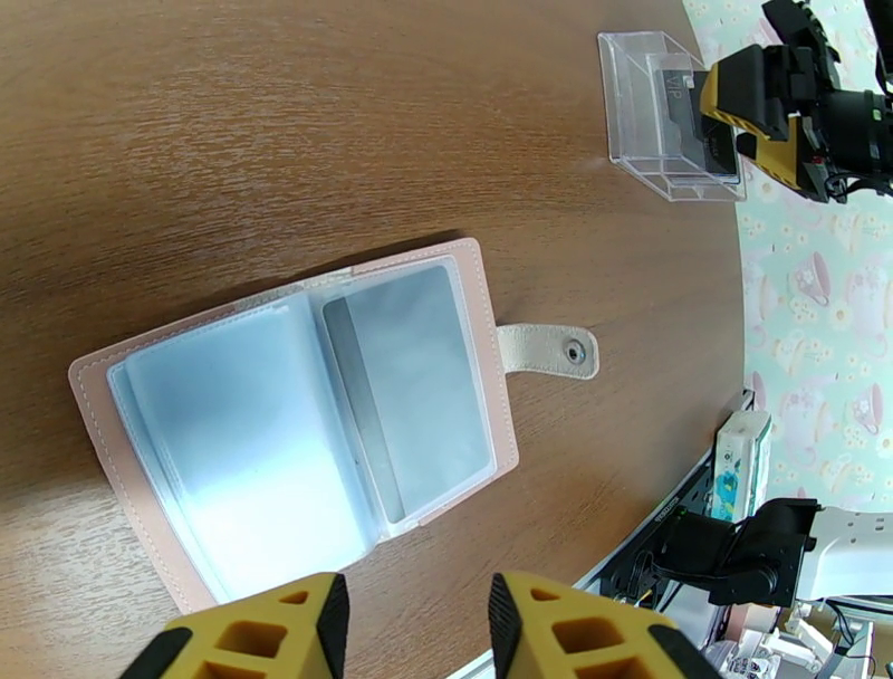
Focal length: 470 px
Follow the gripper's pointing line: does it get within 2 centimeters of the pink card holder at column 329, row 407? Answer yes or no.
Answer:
No.
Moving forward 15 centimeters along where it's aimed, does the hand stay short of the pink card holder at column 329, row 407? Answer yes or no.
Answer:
No.
